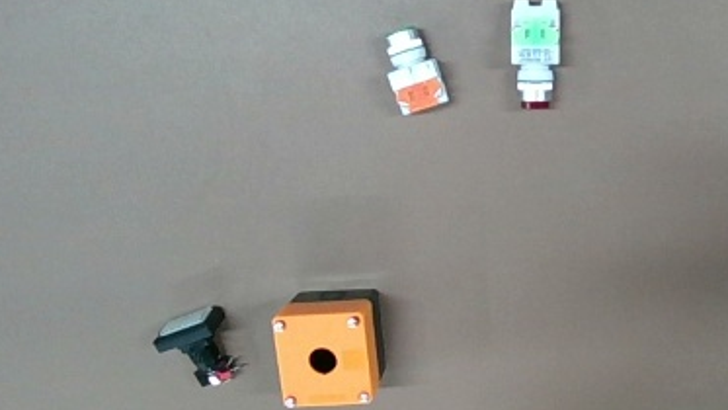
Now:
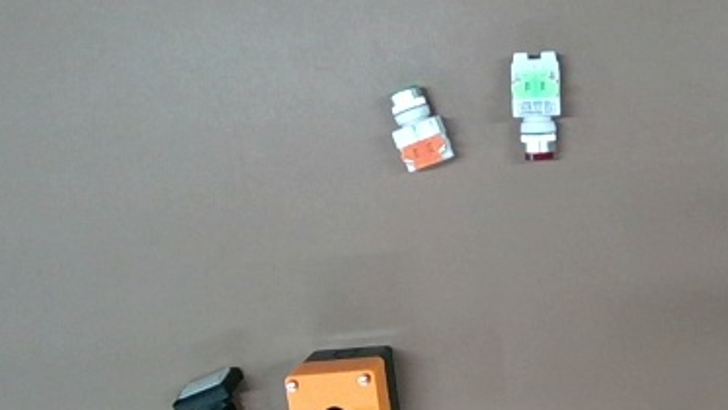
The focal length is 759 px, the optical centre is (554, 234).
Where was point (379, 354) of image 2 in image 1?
[367, 297]
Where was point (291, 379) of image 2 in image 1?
[279, 320]
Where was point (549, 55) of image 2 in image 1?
[550, 2]
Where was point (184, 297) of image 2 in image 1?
[166, 233]
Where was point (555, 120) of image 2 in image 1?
[553, 68]
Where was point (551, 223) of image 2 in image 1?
[543, 172]
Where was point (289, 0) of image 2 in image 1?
out of view
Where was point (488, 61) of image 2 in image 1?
[488, 5]
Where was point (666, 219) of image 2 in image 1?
[657, 173]
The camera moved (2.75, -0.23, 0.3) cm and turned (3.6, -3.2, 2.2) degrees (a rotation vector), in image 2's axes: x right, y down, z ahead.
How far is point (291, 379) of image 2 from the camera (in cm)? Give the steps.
In image 1: (279, 320)
Lens distortion: small
Corrected for the turn = (279, 320) rotated by (-3.6, 3.2, -2.2) degrees = (328, 376)
Parallax in x = 328 - 291 = 37 px
Pixels from centre = 328 - 554 = -226 px
Depth = (focal length * move right - pixels from centre * move ahead) / parallax = (759 * 2.75 - (-226) * 0.3) / 37 = (2087.25 - (-67.8)) / 37 = 2155.05 / 37 = 58.2 cm
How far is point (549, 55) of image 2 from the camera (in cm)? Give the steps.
In image 1: (550, 2)
Lens distortion: small
Corrected for the turn = (550, 2) rotated by (-3.6, 3.2, -2.2) degrees = (584, 53)
Parallax in x = 584 - 549 = 35 px
Pixels from centre = 584 - 554 = 30 px
Depth = (focal length * move right - pixels from centre * move ahead) / parallax = (759 * 2.75 - 30 * 0.3) / 35 = (2087.25 - 9) / 35 = 2078.25 / 35 = 59.4 cm
